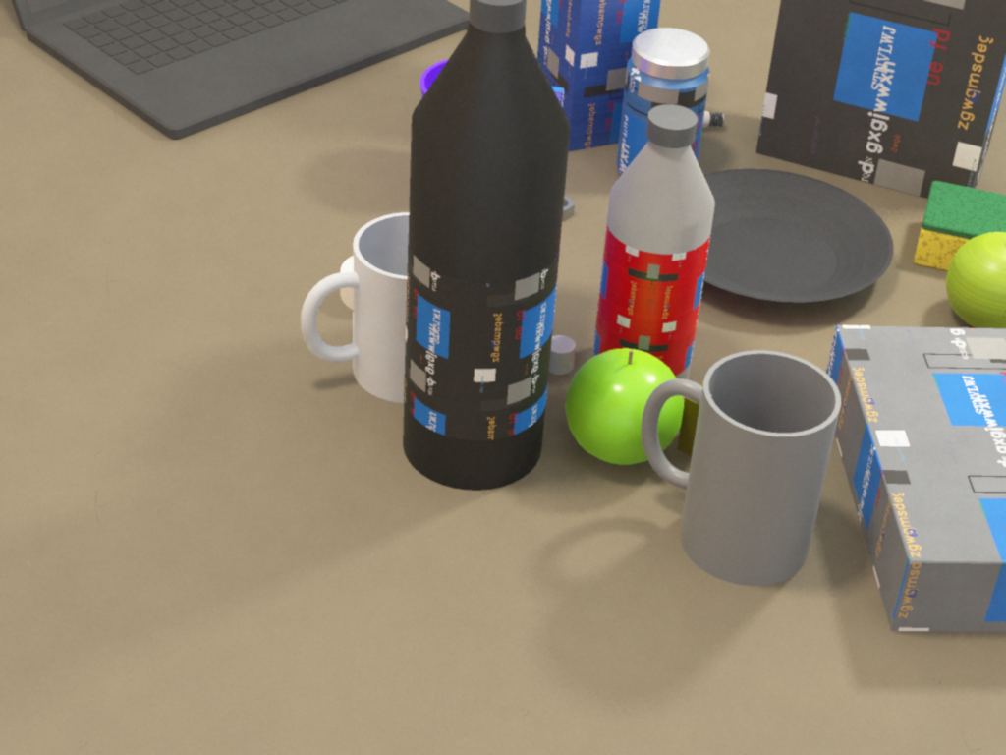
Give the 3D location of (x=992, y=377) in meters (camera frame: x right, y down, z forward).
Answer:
(0.308, 0.000, 1.130)

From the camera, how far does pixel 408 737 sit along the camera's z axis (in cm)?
94.7

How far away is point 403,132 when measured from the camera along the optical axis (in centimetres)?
143.3

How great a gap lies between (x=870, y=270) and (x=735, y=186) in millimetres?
138

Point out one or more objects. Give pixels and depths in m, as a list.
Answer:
- cap (562,355): 1.188 m
- mug (748,468): 0.998 m

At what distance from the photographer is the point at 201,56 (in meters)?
1.488

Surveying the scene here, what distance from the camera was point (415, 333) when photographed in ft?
3.463

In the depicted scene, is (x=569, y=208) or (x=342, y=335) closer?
(x=342, y=335)

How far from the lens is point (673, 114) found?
1.092m

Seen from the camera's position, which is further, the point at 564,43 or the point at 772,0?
the point at 772,0

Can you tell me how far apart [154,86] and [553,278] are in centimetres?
54.0

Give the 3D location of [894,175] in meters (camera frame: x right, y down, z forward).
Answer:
(0.304, -0.157, 1.397)

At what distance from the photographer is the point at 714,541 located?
1040 millimetres

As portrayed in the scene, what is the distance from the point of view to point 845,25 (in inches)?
52.91

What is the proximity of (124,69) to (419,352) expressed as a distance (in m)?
0.536

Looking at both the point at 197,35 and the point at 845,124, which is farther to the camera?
the point at 197,35

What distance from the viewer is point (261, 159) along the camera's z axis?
4.557 ft

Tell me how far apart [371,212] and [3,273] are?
0.884ft
